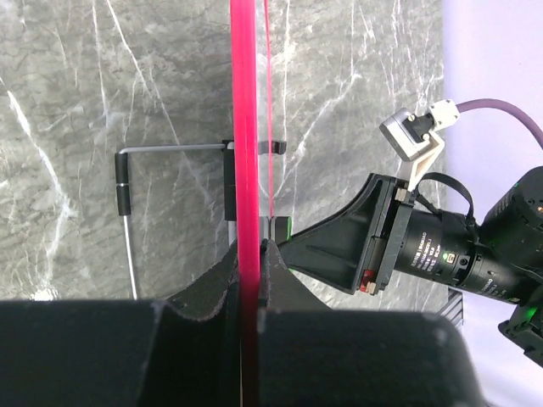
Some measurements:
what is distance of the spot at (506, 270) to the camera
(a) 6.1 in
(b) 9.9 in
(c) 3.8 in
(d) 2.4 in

(b) 9.9 in

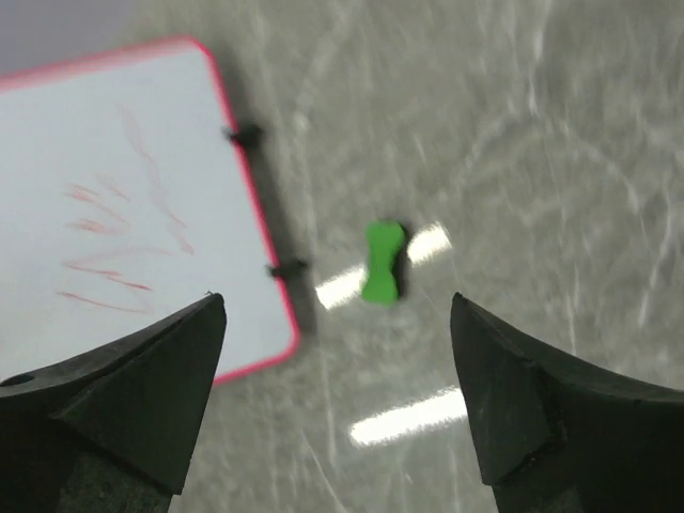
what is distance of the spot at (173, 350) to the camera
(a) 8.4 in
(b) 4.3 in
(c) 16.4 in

(b) 4.3 in

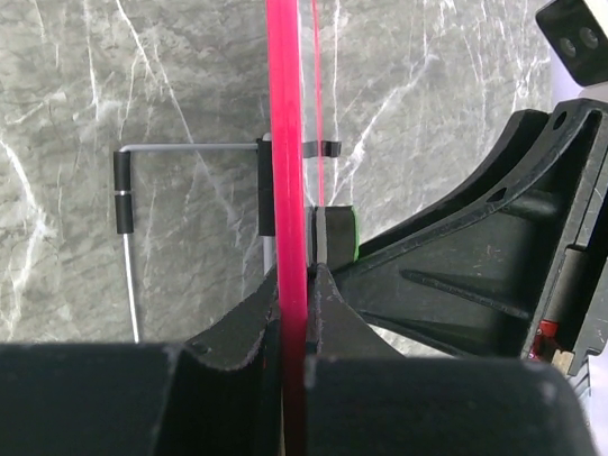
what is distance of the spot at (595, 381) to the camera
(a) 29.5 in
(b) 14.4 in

(a) 29.5 in

